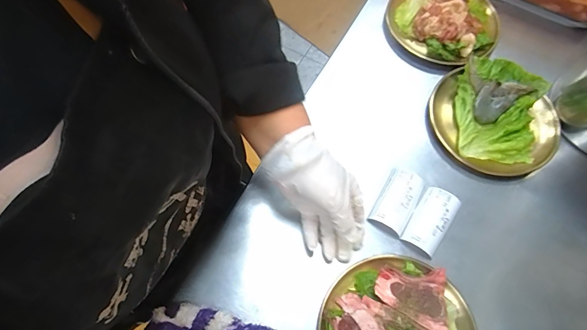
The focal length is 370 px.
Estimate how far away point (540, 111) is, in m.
0.46
